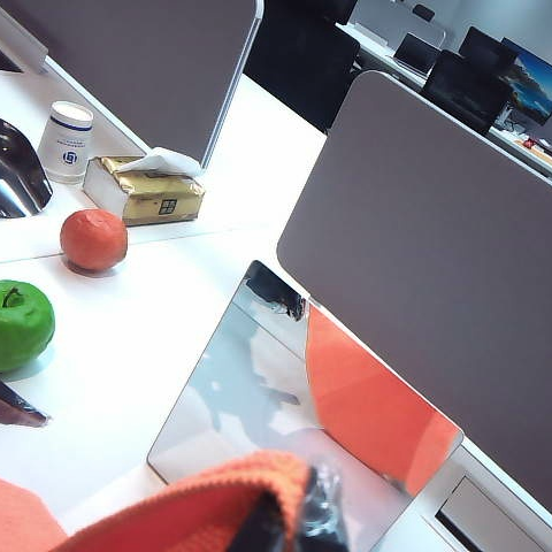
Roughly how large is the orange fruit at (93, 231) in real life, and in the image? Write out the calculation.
True size ≈ 7.2 cm
Opposite edges: (93, 209), (93, 270)
Apparent size = 270 − 209 = 61 px
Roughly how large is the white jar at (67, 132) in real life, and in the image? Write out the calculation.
True size ≈ 11.3 cm
Opposite edges: (57, 180), (74, 103)
Apparent size = √((74 − 57)² + (180 − 103)²) = 79 px
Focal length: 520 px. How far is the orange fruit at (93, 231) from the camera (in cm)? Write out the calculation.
Depth = focal length × true size / apparent size = 520 × 7.2 / 61 = 61.4 cm
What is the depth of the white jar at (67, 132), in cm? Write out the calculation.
Depth = focal length × true size / apparent size = 520 × 11.3 / 79 = 74.4 cm
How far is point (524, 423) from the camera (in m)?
0.64
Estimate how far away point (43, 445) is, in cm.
44.1
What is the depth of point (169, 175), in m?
0.79
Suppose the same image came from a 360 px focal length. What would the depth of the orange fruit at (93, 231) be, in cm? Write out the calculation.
Depth = focal length × true size / apparent size = 360 × 7.2 / 61 = 42.5 cm
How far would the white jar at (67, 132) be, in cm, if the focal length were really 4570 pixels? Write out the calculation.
Depth = focal length × true size / apparent size = 4570 × 11.3 / 79 = 653.7 cm
